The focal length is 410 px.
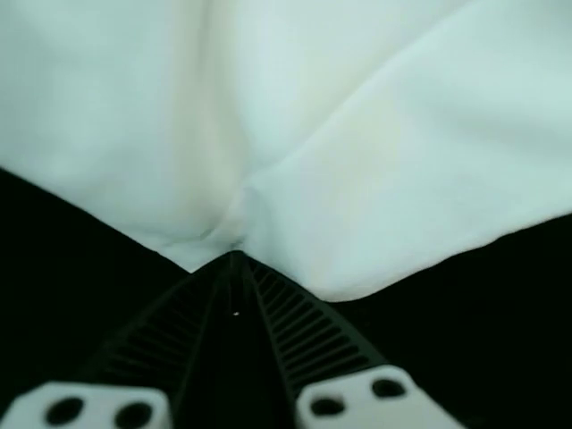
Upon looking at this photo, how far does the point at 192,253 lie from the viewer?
0.544 ft

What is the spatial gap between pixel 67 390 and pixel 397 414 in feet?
0.220

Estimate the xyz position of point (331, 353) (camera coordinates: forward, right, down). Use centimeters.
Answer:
(10.1, 1.4, 3.6)

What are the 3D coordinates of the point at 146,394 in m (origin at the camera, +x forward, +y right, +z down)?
(0.083, -0.027, 0.038)

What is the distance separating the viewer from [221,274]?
132 mm

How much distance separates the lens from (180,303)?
0.115 metres

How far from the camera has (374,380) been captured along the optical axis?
0.090 metres

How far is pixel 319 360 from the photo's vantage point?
3.91 inches

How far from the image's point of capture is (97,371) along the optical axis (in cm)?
9.2

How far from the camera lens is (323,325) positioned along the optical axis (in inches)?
4.33

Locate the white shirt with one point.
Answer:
(357, 134)

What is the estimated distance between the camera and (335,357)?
0.100 meters

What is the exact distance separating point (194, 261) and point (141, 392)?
8.4cm

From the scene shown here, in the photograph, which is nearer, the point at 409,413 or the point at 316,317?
the point at 409,413
